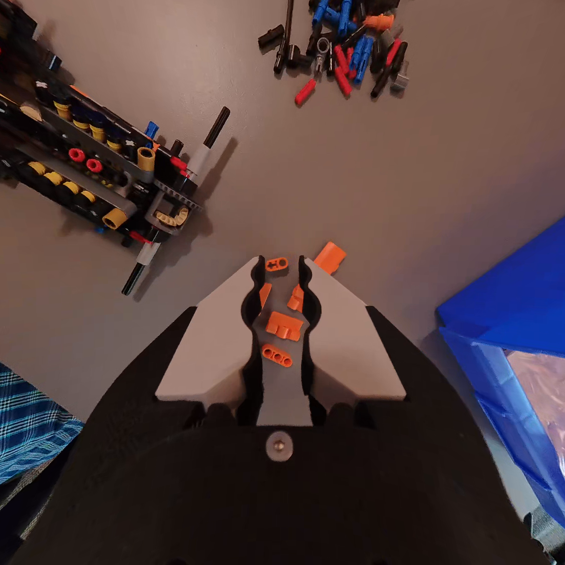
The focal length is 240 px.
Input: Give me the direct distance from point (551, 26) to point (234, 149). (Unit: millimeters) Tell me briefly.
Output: Point (234, 149) lies at a distance from point (551, 26) of about 231 millimeters.
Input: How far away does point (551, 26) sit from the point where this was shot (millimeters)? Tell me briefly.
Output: The distance between the lens and point (551, 26) is 161 millimeters.
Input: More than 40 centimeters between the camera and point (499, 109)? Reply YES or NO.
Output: NO
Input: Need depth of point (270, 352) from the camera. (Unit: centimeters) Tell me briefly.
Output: Point (270, 352) sits 17.1 centimeters from the camera.
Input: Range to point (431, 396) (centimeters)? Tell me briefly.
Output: From the lens, point (431, 396) is about 6.3 centimeters away.
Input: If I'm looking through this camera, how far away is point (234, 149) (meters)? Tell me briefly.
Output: From the viewpoint of this photo, point (234, 149) is 0.150 meters away.
